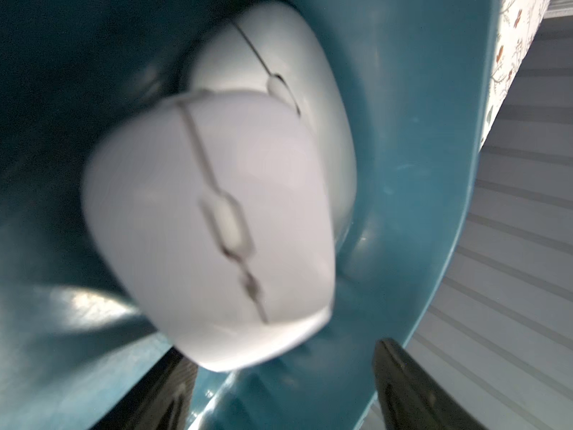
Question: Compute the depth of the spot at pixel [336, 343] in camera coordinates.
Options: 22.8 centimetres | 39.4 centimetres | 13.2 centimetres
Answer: 13.2 centimetres

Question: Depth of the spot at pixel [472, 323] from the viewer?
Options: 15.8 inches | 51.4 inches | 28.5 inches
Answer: 15.8 inches

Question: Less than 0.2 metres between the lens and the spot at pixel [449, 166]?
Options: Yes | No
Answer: Yes

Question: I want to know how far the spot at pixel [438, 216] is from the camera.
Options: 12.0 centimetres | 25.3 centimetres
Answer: 12.0 centimetres

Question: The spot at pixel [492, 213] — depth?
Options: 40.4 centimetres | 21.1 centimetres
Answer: 40.4 centimetres

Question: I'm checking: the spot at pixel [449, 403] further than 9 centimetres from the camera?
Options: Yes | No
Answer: No

